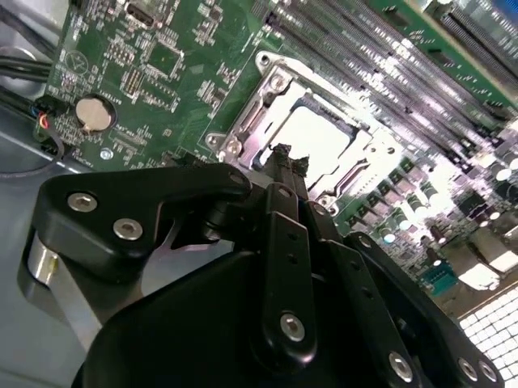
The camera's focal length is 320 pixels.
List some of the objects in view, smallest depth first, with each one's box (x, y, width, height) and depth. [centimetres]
black cable: [0, 128, 65, 51], 17.9 cm
black cable: [0, 5, 56, 53], 18.1 cm
black cable: [0, 56, 52, 16], 18.5 cm
black cable: [0, 66, 49, 17], 18.8 cm

